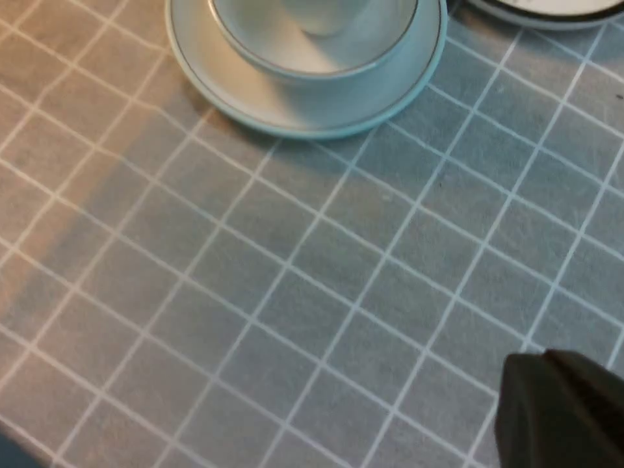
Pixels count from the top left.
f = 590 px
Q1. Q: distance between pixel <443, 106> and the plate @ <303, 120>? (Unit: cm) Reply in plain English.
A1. From pixel <443, 106> to the plate @ <303, 120> it is 9.5 cm.

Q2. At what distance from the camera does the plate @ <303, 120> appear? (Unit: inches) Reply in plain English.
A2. The estimated depth of the plate @ <303, 120> from the camera is 14.5 in.

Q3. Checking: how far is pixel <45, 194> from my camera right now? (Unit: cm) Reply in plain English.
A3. In camera coordinates, pixel <45, 194> has a depth of 36.1 cm.

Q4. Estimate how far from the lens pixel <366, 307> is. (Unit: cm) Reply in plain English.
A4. The camera is separated from pixel <366, 307> by 34.6 cm.

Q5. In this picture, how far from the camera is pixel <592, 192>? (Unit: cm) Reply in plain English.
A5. In this image, the depth of pixel <592, 192> is roughly 37.4 cm.

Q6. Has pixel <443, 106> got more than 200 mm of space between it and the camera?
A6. yes

